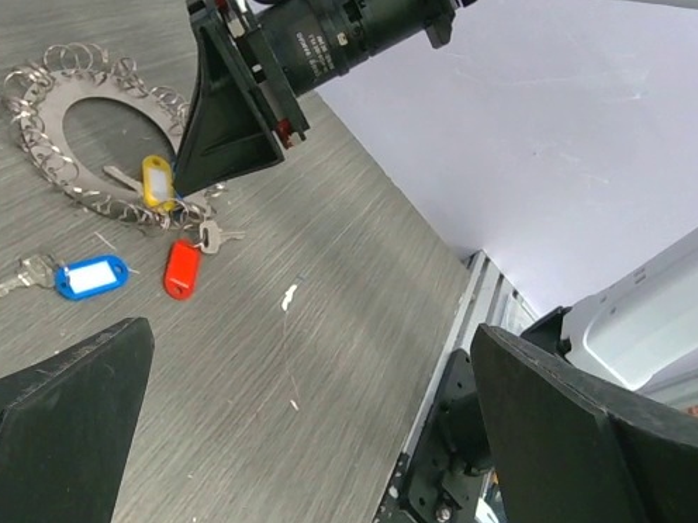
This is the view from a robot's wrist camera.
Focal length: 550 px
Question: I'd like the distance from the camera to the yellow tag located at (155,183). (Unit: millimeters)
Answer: 392 millimeters

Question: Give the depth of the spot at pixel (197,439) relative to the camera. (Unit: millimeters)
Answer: 325 millimeters

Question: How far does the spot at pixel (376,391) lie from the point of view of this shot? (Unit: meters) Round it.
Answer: 0.46 meters

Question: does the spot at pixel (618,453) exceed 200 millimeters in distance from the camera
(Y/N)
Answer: N

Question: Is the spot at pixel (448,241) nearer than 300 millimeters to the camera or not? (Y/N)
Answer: N

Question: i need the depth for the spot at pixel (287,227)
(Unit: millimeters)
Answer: 490 millimeters

